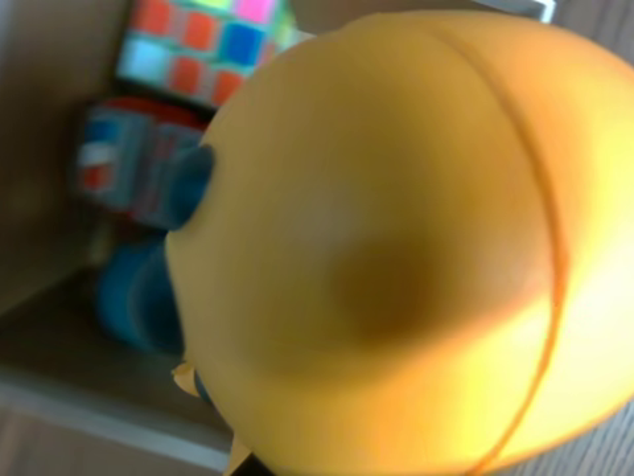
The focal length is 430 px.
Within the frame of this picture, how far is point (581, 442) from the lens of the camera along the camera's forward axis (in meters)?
0.243

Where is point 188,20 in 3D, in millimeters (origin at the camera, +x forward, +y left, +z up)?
(179, 53, 90)

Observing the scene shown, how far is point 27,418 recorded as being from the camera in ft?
0.890

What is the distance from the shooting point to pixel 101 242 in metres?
0.242

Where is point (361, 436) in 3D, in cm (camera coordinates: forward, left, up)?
(6.1, -0.6, -2.8)

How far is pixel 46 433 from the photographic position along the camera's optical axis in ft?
0.891

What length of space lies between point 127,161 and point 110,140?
0.038 ft

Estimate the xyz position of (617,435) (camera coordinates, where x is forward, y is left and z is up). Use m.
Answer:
(0.241, -0.178, -0.117)

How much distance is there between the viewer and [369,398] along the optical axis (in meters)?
0.059

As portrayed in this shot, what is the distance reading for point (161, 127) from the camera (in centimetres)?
17.0

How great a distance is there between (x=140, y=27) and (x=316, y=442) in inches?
7.17

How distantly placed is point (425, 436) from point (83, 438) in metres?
0.280

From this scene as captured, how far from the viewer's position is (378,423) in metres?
0.060

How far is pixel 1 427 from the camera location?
273mm

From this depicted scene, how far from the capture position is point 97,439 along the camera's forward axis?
26.9 cm
